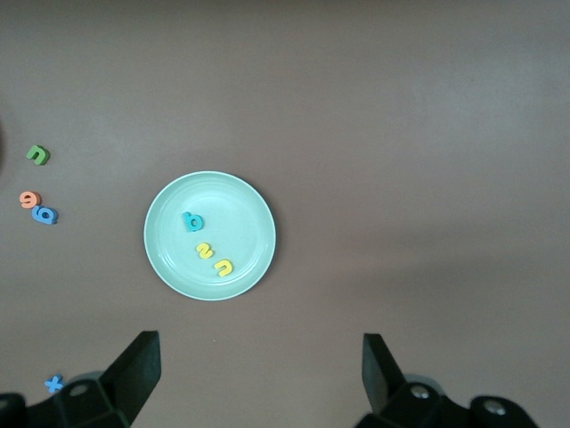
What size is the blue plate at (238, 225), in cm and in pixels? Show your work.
True span ≈ 19.7 cm
Opposite edges: (144, 235), (275, 235)
Span in pixels = 275 − 144 = 131 px
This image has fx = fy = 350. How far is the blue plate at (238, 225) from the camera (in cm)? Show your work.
Distance = focal length × true span / span in pixels = 350 × 19.7 / 131 = 52.6 cm
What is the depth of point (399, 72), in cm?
52.3
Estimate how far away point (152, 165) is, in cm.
53.0
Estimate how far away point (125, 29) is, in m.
0.505
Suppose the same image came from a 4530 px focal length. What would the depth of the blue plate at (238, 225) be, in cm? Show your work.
Distance = focal length × true span / span in pixels = 4530 × 19.7 / 131 = 681.2 cm
